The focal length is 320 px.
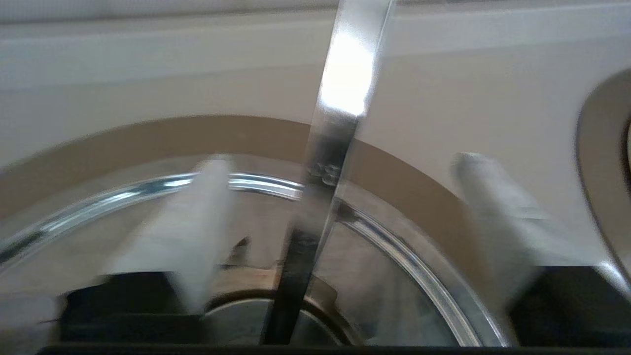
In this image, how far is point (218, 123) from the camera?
7.48 inches

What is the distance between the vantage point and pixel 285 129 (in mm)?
192

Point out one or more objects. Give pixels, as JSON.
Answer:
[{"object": "lid", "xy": [375, 296]}, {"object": "thin ladle handle", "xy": [334, 147]}]

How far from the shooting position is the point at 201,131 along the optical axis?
185mm
